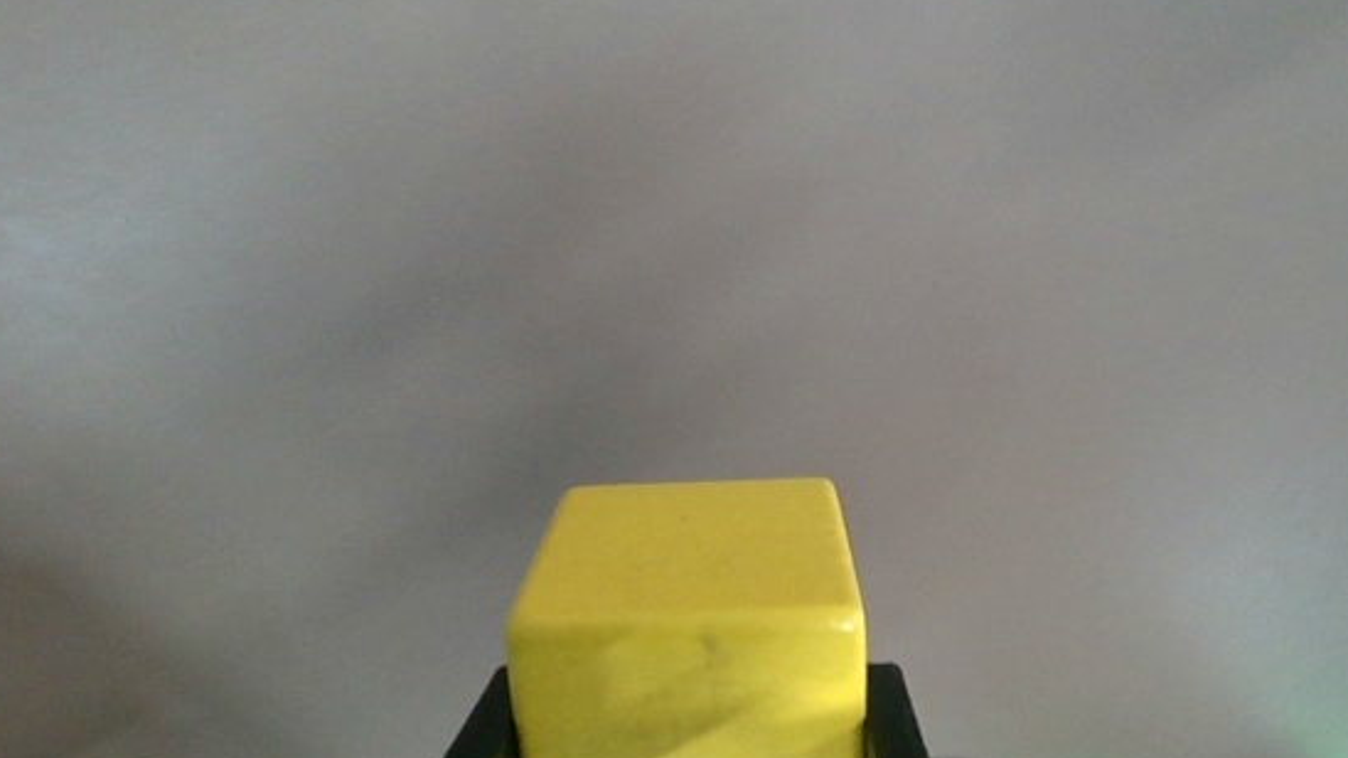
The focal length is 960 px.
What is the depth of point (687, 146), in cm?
33.7
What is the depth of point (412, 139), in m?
0.327
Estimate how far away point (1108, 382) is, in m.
0.394
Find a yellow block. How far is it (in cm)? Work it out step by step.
Position in the image: (687, 623)
Opposite edges: (514, 698), (863, 687)
Apparent span = √((863 - 514)² + (698 - 687)²) = 349 px
True span ≈ 5.0 cm
Depth = focal length · true span / apparent span = 960 · 5.0 / 349 = 13.8 cm
